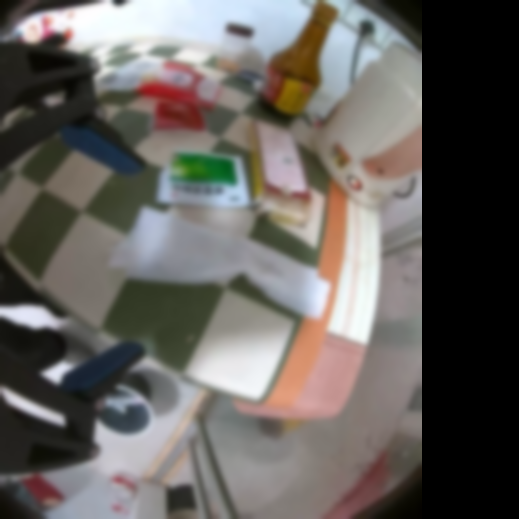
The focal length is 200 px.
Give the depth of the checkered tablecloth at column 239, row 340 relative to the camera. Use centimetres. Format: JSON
{"estimate_cm": 16.4}
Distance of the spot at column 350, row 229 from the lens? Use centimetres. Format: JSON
{"estimate_cm": 21.5}
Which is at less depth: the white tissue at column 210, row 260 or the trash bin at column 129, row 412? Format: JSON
{"estimate": "white tissue"}
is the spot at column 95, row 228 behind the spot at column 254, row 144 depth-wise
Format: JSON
{"estimate": false}
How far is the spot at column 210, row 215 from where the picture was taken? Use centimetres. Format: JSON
{"estimate_cm": 19.1}
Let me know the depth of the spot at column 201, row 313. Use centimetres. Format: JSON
{"estimate_cm": 16.7}
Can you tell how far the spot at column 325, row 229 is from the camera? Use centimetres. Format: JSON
{"estimate_cm": 20.5}
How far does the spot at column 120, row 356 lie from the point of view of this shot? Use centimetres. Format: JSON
{"estimate_cm": 8.8}
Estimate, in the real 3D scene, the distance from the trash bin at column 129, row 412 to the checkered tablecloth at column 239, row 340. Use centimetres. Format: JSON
{"estimate_cm": 84.2}
